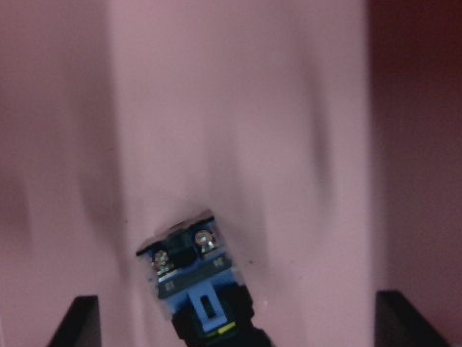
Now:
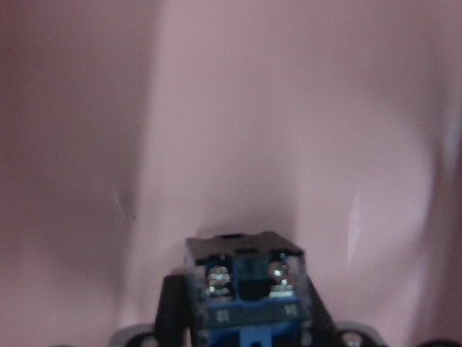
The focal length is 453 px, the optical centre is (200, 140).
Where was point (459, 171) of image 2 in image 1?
[374, 132]
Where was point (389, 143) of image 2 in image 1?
[313, 122]
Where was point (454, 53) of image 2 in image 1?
[347, 40]
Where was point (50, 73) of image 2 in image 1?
[36, 122]
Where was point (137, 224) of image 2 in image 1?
[130, 227]
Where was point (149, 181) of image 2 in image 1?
[132, 191]
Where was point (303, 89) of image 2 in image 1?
[236, 93]
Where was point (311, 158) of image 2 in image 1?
[255, 146]
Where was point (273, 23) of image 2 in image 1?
[201, 48]
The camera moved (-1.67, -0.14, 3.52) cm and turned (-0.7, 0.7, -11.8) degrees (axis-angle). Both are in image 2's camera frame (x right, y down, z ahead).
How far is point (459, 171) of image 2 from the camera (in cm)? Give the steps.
Match in image 1: (374, 132)
Lens distortion: small
Corrected for the turn = (374, 132) rotated by (0.7, -0.7, 11.8) degrees = (366, 162)
Disparity in x = 366 − 459 = -93 px
Pixels from centre = 366 − 200 = 166 px
Depth = (focal length × move right − pixels from centre × move ahead) / disparity = (453 × (-1.67) − 166 × 3.52) / (-93) = (-756.51 − 584.32) / (-93) = -1340.83 / (-93) = 14.4 cm
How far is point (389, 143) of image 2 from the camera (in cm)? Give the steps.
Match in image 1: (313, 122)
Lens distortion: small
Corrected for the turn = (313, 122) rotated by (0.7, -0.7, 11.8) degrees = (309, 139)
Disparity in x = 309 − 389 = -80 px
Pixels from centre = 309 − 200 = 109 px
Depth = (focal length × move right − pixels from centre × move ahead) / disparity = (453 × (-1.67) − 109 × 3.52) / (-80) = (-756.51 − 383.68) / (-80) = -1140.19 / (-80) = 14.3 cm
